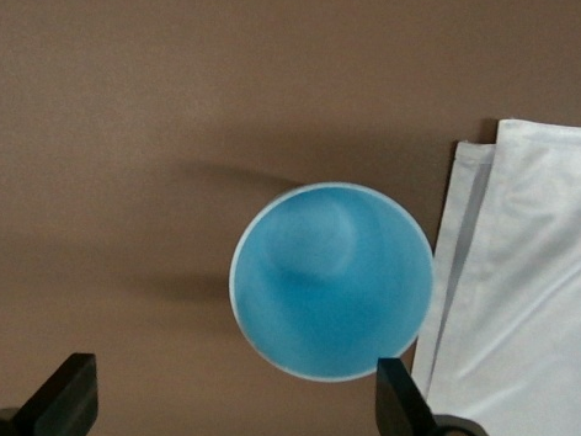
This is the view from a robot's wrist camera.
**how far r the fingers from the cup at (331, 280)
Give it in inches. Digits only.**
4.2

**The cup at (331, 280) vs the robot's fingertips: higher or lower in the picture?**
higher

